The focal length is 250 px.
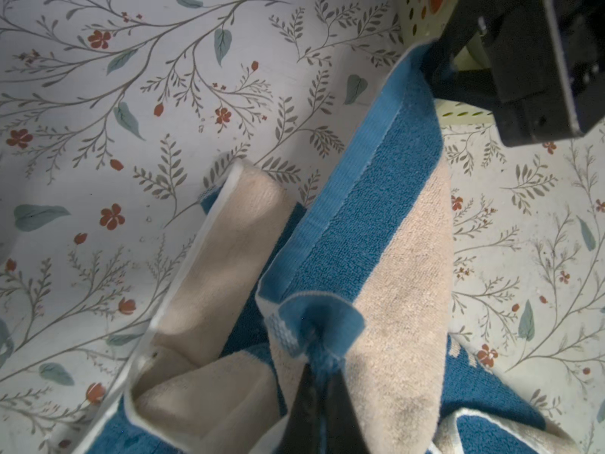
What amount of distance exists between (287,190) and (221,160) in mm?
57

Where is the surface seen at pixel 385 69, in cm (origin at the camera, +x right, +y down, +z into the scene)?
(7.9, -13.9, 23.4)

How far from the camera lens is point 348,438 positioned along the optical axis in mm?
60

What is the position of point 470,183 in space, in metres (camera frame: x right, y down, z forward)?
(0.159, -0.038, 0.228)

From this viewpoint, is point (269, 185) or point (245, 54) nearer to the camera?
point (269, 185)

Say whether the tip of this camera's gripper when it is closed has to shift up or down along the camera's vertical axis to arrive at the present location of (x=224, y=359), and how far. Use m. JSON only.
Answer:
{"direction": "down", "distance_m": 0.029}

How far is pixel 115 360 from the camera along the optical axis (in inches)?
7.17

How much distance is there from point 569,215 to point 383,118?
0.780ft

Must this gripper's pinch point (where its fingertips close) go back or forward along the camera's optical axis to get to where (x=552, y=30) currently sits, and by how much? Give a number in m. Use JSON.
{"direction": "back", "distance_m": 0.022}

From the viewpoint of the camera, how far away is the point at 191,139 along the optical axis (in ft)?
0.682

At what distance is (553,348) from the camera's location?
214 millimetres

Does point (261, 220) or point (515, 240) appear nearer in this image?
point (261, 220)

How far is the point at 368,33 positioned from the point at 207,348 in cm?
28.6

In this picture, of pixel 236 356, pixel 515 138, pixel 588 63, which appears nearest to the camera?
pixel 588 63

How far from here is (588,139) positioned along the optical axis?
24.9cm

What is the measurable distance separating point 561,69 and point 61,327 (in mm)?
286

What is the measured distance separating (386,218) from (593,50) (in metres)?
0.102

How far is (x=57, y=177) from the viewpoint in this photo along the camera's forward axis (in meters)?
0.195

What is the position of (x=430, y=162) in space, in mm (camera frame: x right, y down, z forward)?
(83, -39, 158)

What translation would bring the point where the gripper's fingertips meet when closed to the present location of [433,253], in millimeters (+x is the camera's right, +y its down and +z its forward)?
(78, -35, 63)

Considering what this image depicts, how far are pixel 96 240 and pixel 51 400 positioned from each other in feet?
0.322

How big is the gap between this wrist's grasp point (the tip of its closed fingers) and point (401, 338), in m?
0.075

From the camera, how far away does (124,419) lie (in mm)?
168

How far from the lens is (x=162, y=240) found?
0.196 meters

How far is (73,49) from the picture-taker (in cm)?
20.8

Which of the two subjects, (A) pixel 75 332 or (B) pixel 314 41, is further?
(B) pixel 314 41

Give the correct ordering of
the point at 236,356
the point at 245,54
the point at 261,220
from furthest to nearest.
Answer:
1. the point at 245,54
2. the point at 261,220
3. the point at 236,356
